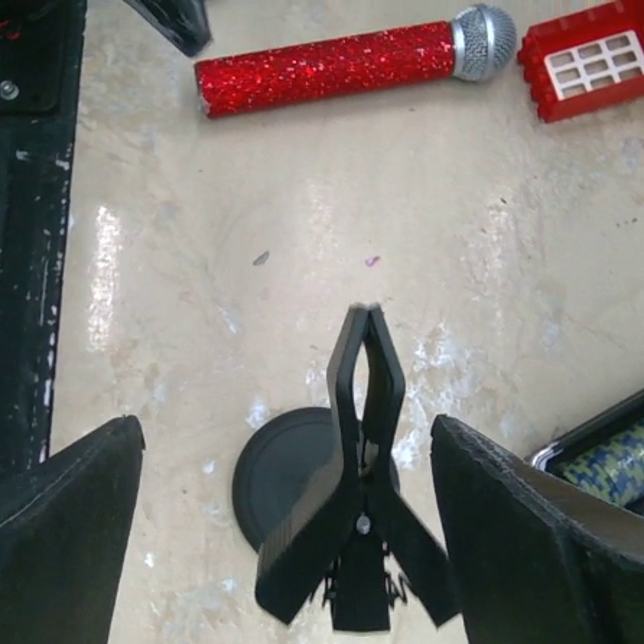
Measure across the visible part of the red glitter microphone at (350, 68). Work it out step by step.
Physical size: about 22.6 cm
Opposite edges: (201, 99), (516, 35)
Size in the image = sqrt((516 - 201)^2 + (99 - 35)^2) = 321 px
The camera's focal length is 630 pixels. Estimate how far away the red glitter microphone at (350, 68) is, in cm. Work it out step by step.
Depth = focal length * physical size / size in the image = 630 * 22.6 / 321 = 44.4 cm
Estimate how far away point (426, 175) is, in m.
0.462
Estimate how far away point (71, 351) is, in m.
0.434
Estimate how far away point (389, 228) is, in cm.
45.4
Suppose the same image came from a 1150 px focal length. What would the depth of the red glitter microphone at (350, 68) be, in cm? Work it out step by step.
Depth = focal length * physical size / size in the image = 1150 * 22.6 / 321 = 81.0 cm
